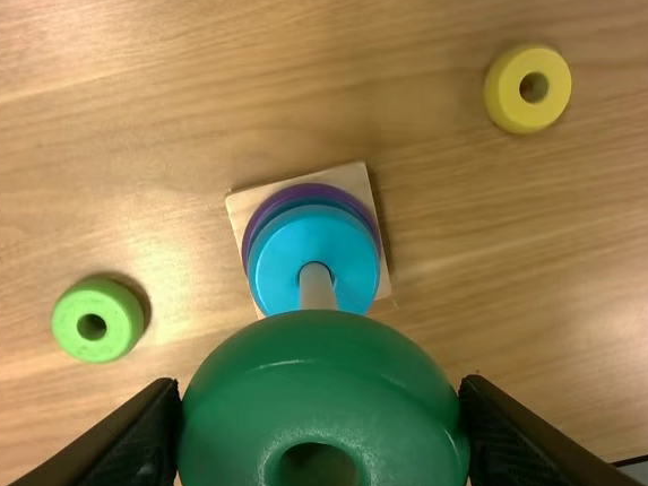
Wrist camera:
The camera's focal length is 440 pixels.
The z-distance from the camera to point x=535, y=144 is 28 centimeters.
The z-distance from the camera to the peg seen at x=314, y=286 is 17 centimeters.
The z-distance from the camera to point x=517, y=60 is 25 centimeters.
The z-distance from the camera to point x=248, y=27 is 25 centimeters.
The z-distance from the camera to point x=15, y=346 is 28 centimeters.
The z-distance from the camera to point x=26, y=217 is 26 centimeters.
